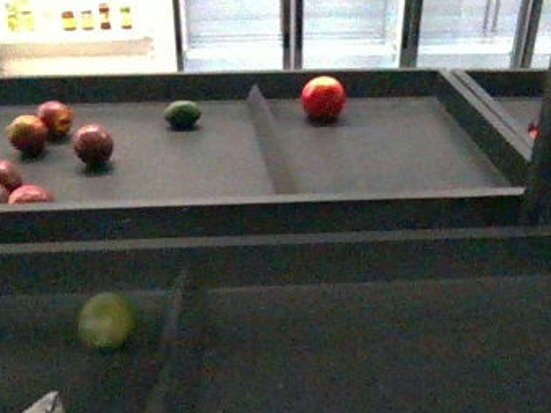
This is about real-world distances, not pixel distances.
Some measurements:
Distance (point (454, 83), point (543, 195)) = 46 cm
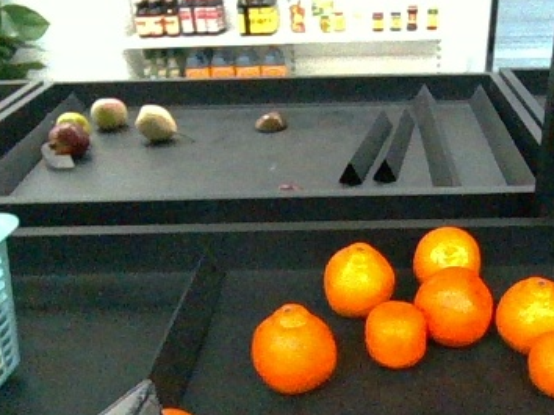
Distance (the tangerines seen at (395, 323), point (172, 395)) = 26 cm
